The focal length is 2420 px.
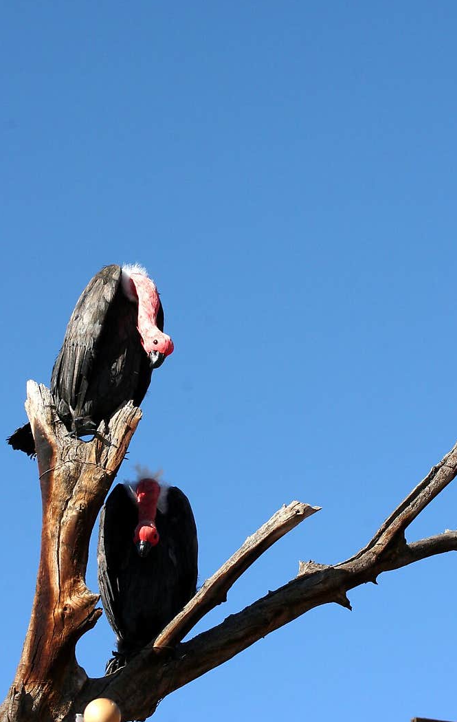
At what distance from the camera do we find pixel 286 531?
17.3 m

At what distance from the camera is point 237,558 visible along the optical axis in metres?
17.1

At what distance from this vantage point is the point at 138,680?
17059mm

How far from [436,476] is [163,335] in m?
2.85

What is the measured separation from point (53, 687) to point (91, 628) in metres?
0.47

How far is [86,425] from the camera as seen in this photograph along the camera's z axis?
19.4 m

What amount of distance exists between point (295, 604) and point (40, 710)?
2.84m

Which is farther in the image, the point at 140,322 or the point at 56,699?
the point at 140,322

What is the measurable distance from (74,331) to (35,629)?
4.61 m

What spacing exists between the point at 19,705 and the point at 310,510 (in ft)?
9.40

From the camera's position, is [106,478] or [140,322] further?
[140,322]

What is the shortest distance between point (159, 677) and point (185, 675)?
28cm

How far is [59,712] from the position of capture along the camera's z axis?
15961 mm

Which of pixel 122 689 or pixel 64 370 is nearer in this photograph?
pixel 122 689

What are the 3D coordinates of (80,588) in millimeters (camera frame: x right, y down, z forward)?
(-994, 1533, 16325)

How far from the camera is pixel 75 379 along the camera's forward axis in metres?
19.7

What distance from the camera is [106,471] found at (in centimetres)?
1713

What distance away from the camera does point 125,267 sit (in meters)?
21.3

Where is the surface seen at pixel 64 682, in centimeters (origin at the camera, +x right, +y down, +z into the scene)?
(-109, 214, 1612)

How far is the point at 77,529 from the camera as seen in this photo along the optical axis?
16699 millimetres

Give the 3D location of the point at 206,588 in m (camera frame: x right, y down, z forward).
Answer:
(-0.16, 1.61, 17.15)
